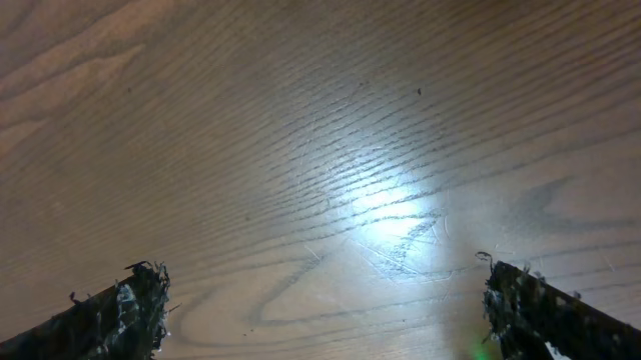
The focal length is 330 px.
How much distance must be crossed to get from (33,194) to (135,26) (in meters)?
0.18

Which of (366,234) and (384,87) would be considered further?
(366,234)

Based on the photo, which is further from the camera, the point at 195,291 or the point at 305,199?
the point at 195,291

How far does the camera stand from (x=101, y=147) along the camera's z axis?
23.4 centimetres

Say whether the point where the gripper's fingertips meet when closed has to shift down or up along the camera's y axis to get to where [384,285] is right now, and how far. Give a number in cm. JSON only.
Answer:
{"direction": "down", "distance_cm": 4.7}

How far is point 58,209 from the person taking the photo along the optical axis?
27.1 cm

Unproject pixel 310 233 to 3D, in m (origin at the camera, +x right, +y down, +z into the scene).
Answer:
(-0.005, 0.040, 0.237)

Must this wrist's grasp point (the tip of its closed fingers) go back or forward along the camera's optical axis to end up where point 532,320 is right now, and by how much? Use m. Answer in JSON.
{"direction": "back", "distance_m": 0.019}

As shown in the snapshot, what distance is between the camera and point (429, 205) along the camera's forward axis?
21.0cm

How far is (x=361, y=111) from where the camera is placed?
18.9cm

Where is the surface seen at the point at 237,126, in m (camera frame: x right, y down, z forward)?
(-0.051, -0.033, 0.207)

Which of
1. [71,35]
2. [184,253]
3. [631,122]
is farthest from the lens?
[184,253]

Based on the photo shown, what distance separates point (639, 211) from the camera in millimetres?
187

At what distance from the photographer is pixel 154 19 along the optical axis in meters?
0.18

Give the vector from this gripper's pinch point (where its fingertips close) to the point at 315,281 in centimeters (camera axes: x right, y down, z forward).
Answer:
(-0.1, 4.7, 16.3)

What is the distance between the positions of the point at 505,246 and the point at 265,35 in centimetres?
20.0

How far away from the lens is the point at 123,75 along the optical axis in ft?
0.67

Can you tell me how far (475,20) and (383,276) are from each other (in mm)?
176

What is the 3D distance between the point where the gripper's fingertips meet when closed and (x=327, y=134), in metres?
0.12

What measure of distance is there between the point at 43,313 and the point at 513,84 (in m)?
0.48

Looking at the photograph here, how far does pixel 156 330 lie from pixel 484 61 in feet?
0.60

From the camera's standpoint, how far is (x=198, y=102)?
20.4 cm

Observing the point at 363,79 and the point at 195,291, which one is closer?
the point at 363,79

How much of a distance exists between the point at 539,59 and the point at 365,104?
0.09 m

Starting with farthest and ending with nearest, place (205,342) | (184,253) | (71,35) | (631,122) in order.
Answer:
(205,342) → (184,253) → (71,35) → (631,122)

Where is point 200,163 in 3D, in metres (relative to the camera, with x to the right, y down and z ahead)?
(-0.081, -0.010, 0.225)

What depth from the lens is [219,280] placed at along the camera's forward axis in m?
0.28
